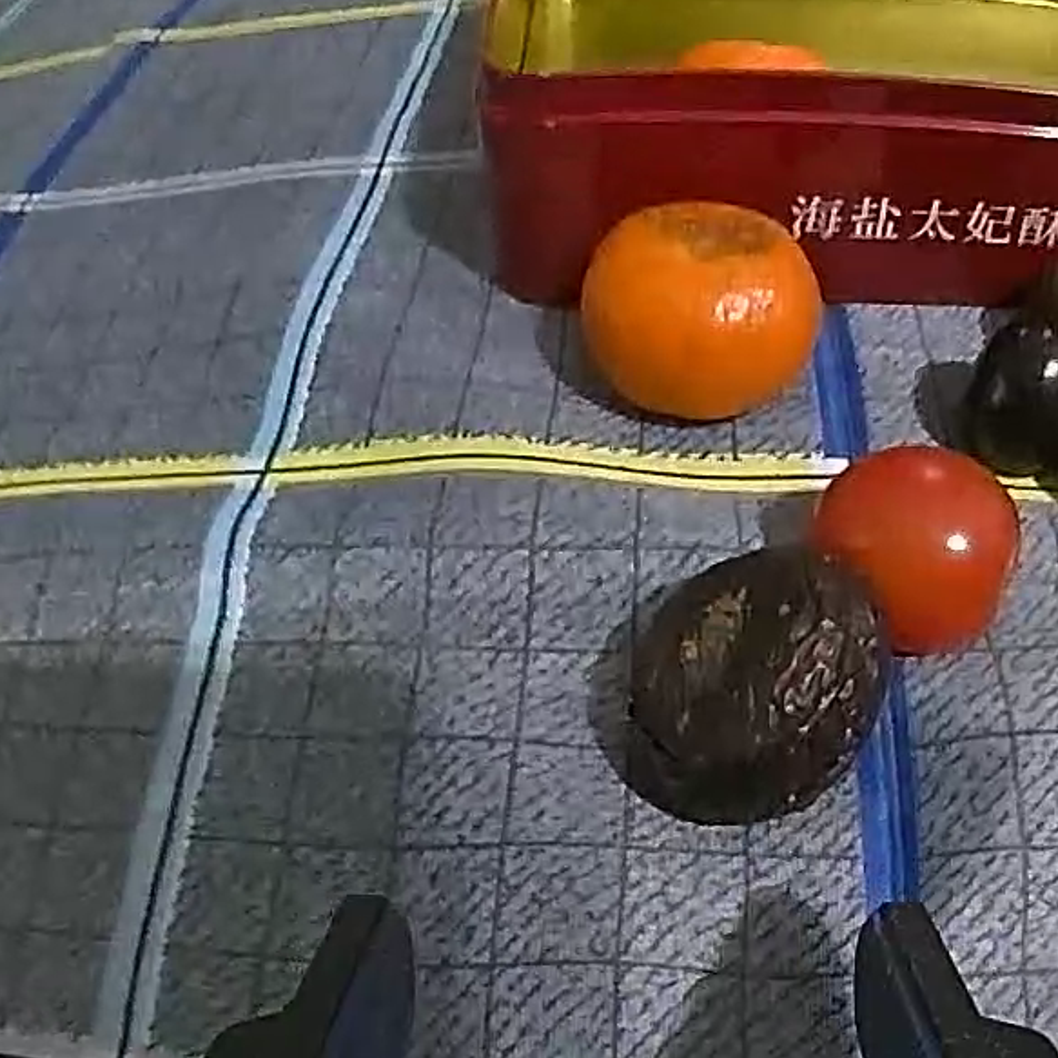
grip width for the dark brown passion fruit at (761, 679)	3.4 cm.
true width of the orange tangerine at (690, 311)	4.1 cm.
